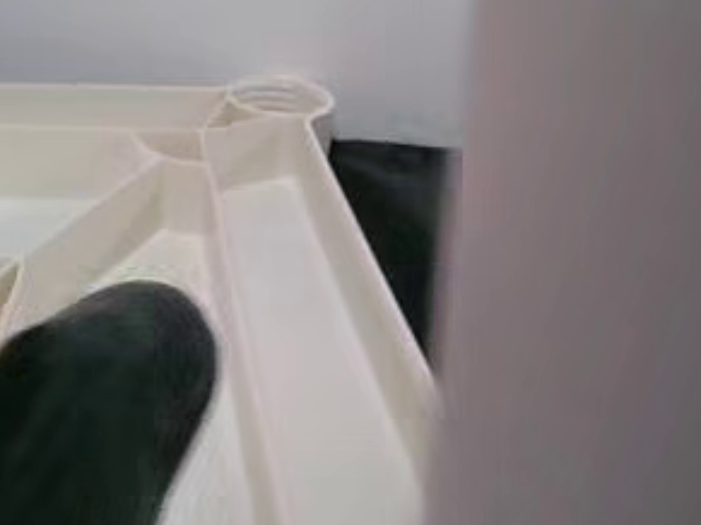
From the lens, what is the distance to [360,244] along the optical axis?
0.342 meters

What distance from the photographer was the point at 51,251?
1.086ft

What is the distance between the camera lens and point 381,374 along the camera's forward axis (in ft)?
0.955

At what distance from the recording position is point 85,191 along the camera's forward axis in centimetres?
39.9

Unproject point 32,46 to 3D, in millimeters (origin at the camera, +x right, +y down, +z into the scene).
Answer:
(-161, -110, 497)

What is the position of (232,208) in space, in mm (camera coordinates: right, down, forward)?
(-45, -21, 381)

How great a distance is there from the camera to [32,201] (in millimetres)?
391

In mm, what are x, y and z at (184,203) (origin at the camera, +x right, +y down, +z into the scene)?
(-65, -24, 386)

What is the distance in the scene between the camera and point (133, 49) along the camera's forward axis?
1.605 ft

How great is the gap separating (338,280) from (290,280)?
0.016 meters

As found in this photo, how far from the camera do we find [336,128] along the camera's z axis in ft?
1.615

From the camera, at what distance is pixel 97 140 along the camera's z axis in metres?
0.419

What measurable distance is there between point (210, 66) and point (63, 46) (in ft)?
0.249

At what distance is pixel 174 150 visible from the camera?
41.0 cm
